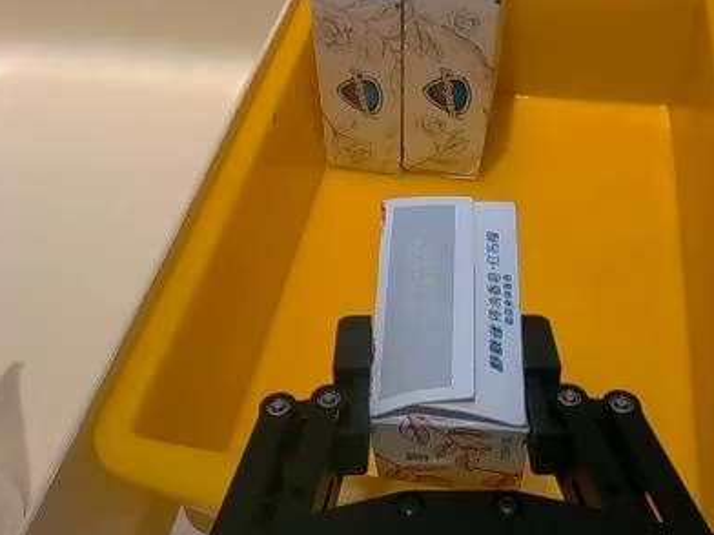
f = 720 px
How far away does point 153,270 sit from the point where this was shot (centimeters)?
Approximately 21.3 centimeters.
How far away does point 532,121 sit from the point where this was shot (centimeters)?
Approximately 33.9 centimeters.
How far away does point 268,399 sit from the point where this was shot (centimeters)?
Approximately 15.3 centimeters.
How far away does point 141,44 sit from the point where this was shot (centimeters)?
Approximately 39.2 centimeters.
How far away does point 565,66 sit from the point where this was shot (centimeters)?
Approximately 32.9 centimeters.
How far away does point 20,268 sit from the point where this was shot (centimeters)?
Approximately 32.9 centimeters.
